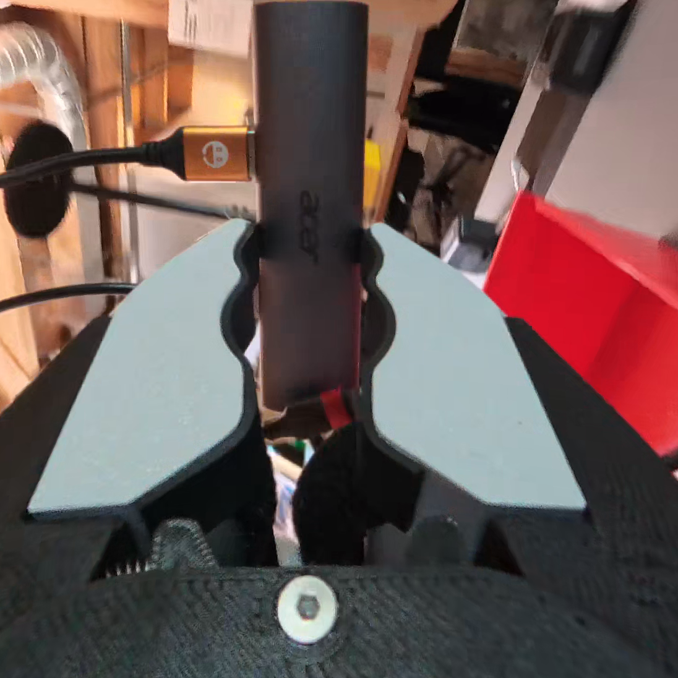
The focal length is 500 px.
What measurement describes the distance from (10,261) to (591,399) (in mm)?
4196

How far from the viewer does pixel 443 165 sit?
349.0 cm

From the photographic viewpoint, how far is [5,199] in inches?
56.71

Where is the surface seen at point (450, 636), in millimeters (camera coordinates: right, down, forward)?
(10, 27, 53)

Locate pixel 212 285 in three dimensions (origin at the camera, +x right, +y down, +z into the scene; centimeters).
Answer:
(-2.6, -1.2, 9.9)

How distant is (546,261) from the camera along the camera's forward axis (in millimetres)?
378

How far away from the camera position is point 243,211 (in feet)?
5.366

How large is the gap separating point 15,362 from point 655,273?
4.788m

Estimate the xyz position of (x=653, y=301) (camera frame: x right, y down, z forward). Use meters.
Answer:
(0.219, -0.031, 0.363)

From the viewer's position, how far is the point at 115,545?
6.3 cm

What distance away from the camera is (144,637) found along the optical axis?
0.051 meters

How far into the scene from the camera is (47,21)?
328.3 cm

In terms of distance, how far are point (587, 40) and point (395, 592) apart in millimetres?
540

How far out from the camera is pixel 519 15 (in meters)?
2.689

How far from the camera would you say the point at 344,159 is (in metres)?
0.120
